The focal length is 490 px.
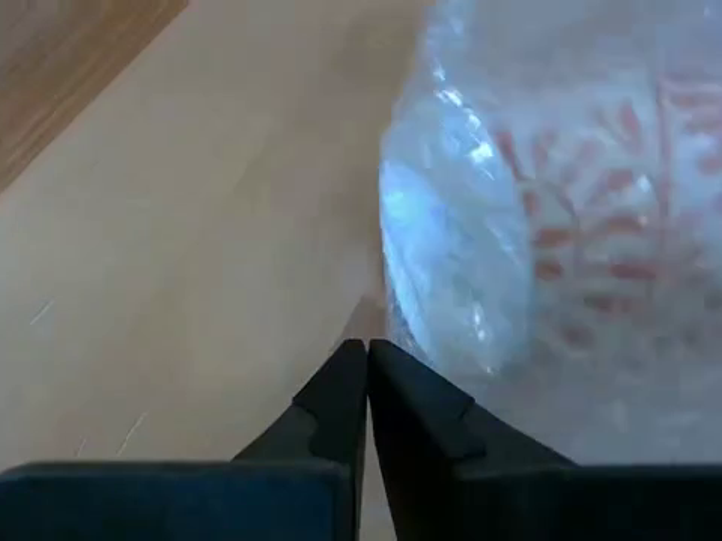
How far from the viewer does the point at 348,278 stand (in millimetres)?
146

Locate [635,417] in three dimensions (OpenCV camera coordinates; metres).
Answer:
(0.073, 0.039, 0.135)

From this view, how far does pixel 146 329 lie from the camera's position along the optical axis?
0.121m

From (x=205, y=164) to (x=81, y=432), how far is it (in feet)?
0.258

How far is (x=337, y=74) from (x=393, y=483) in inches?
5.30

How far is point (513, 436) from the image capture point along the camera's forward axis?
2.57 inches

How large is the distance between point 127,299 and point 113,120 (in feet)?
0.175

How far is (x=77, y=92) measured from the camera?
0.133m

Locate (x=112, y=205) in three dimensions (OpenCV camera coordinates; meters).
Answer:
(-0.068, -0.018, 0.127)

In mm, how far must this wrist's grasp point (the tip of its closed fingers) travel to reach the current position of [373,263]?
46

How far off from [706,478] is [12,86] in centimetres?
16.5

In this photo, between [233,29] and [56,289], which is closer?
[56,289]

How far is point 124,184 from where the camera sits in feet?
0.427

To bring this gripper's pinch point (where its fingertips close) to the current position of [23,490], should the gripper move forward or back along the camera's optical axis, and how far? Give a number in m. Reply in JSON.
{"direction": "back", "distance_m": 0.077}

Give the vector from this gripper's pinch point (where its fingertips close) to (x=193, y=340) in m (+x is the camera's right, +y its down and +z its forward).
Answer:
(-0.045, -0.002, 0.014)

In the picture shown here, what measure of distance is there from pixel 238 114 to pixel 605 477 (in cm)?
14.2

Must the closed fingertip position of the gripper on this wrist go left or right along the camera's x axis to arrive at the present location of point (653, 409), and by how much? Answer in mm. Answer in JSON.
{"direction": "right", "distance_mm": 77}

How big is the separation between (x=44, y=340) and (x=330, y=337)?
73mm

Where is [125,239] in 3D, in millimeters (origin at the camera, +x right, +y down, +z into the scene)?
(-63, -8, 126)

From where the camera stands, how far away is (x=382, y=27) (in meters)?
0.182

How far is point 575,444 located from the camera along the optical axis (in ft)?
0.431

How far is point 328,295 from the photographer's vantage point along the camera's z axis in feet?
0.465

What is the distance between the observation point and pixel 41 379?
10.9 centimetres
